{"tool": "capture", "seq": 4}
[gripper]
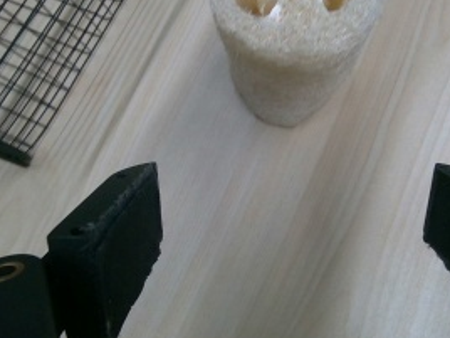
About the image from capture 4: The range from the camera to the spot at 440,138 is 17.6 cm.
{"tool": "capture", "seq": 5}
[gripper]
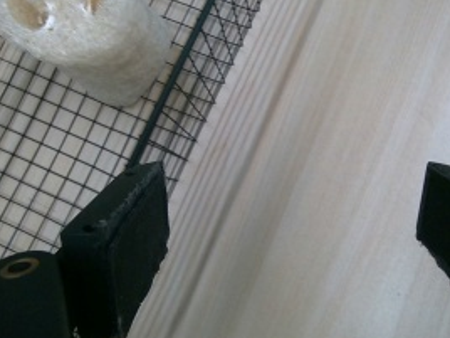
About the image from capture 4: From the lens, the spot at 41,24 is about 24.1 cm away.
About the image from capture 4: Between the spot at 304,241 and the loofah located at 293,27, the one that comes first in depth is the loofah located at 293,27.
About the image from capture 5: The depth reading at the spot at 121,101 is 22.5 cm.
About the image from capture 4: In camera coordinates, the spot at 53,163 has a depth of 21.9 cm.
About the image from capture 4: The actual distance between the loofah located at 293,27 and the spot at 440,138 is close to 10.6 cm.
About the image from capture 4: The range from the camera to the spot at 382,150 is 18.1 cm.
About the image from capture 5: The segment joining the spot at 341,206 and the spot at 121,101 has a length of 14.4 cm.
